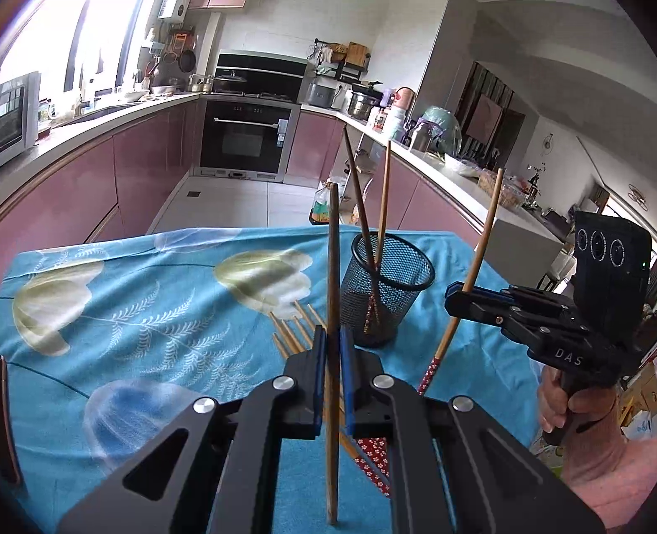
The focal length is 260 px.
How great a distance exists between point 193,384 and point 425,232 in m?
0.54

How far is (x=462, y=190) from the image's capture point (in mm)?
728

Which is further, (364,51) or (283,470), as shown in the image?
(364,51)

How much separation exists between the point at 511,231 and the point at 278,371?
2.511 feet

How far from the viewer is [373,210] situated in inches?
54.91

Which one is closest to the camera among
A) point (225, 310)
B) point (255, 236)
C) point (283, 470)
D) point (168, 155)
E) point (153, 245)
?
point (283, 470)

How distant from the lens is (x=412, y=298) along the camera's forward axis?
9.52 inches

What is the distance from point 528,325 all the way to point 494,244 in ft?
2.17

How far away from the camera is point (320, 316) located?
295mm

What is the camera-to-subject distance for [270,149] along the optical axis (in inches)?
84.17

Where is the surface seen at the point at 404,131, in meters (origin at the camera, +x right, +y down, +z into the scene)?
(0.459, -0.826, 1.368)

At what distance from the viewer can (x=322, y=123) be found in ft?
6.77

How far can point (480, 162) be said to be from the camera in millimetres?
2305

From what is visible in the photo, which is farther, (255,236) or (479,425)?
(255,236)

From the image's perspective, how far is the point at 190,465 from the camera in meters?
0.04

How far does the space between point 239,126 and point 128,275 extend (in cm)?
216.0

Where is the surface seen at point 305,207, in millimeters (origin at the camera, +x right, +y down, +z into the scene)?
(-194, -500, 2129)

